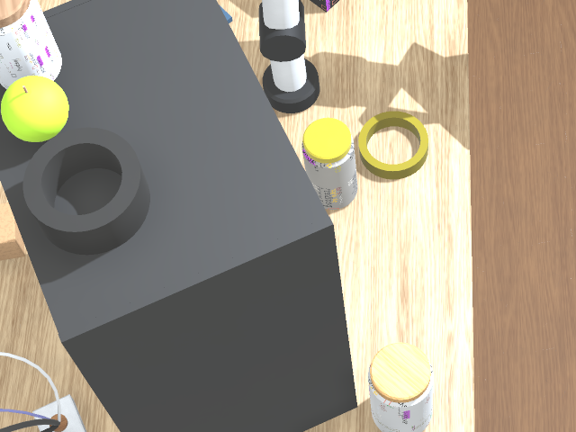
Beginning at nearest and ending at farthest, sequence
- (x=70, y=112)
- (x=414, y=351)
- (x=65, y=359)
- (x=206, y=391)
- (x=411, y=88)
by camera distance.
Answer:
(x=70, y=112)
(x=206, y=391)
(x=414, y=351)
(x=65, y=359)
(x=411, y=88)

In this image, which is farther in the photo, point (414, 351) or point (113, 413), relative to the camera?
point (414, 351)

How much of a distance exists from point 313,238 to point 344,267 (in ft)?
1.800

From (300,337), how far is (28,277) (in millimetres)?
546

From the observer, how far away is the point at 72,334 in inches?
46.19

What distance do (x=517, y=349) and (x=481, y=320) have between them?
8.6cm

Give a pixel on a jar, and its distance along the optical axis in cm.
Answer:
(330, 162), 167.7 cm

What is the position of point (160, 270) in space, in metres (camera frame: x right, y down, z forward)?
(-0.118, 0.050, 1.195)

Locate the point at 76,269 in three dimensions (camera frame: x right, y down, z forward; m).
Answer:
(-0.196, 0.050, 1.204)

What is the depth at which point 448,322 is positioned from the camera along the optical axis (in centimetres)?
170.2

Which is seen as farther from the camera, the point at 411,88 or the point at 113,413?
the point at 411,88

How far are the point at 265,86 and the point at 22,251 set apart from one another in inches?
16.30

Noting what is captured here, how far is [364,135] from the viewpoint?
1817 mm

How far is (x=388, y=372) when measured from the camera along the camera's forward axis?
1.523 meters

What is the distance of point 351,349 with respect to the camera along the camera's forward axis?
1.697 m

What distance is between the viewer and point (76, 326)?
1.176 meters

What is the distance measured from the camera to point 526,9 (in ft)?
8.977

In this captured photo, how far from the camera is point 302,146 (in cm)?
170.1
